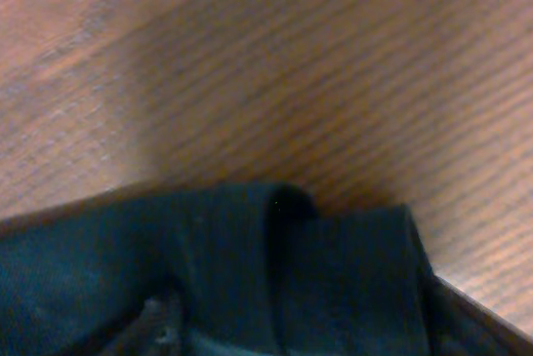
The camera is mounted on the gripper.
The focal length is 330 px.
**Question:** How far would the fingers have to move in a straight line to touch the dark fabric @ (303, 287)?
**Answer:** 15 mm

